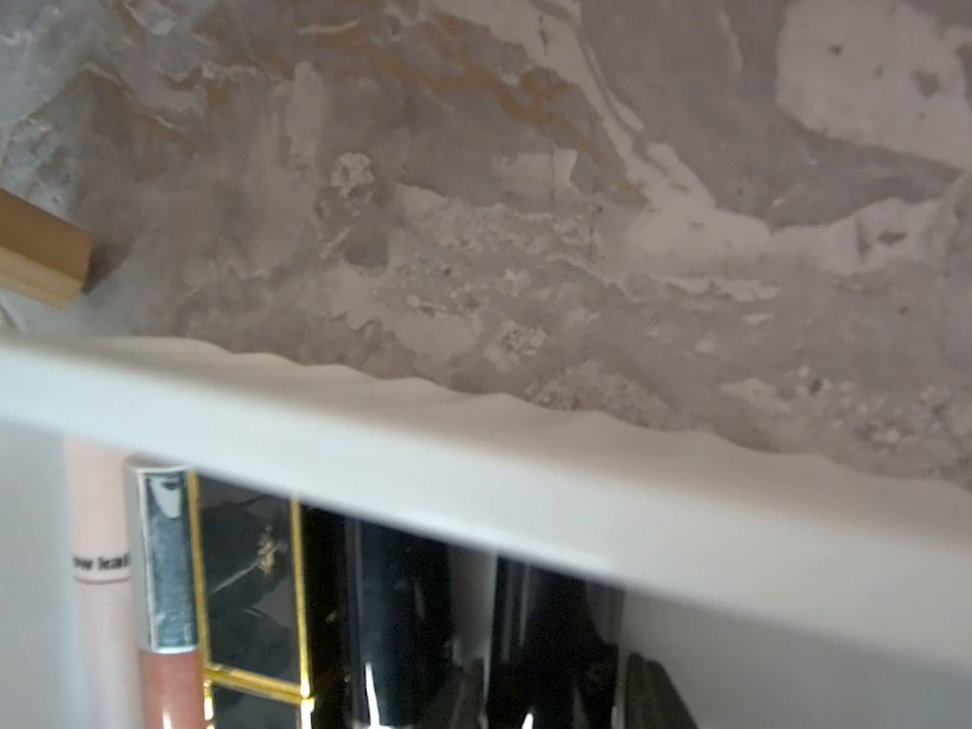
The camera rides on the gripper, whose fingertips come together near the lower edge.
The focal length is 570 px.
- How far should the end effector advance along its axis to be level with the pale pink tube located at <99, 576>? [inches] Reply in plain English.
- Approx. 0.9 inches.
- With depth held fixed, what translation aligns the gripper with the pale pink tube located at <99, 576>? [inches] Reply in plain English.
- Move 3.8 inches left and 0.1 inches up to align with the pale pink tube located at <99, 576>.
